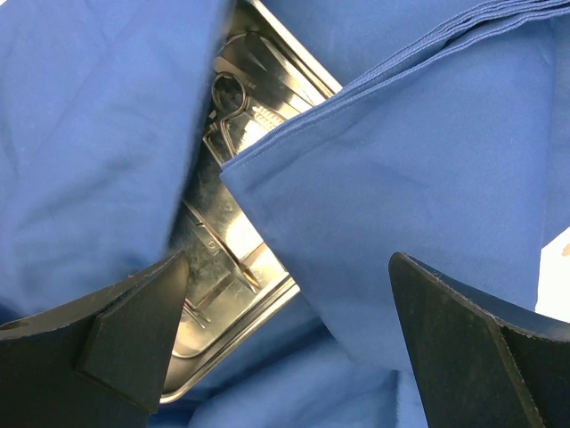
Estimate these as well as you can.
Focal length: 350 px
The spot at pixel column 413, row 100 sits 6.5 inches from the camera.
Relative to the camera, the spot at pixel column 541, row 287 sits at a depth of 8.9 inches.
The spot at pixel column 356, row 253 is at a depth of 7.1 inches.
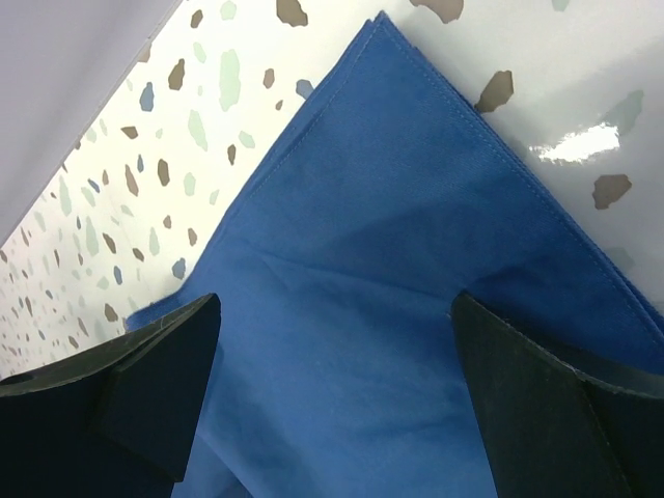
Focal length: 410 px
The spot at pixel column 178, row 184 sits 9.2 inches from the camera.
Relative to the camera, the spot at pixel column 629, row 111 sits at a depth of 4.2 inches.
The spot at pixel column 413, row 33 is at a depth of 5.3 inches.
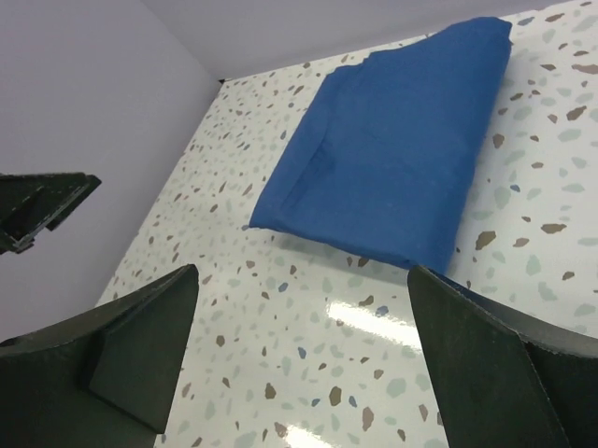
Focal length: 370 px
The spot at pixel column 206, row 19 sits 29.8 inches from the camera.
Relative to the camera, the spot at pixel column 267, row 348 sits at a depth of 17.8 inches.
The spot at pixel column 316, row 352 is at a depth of 16.2 inches.
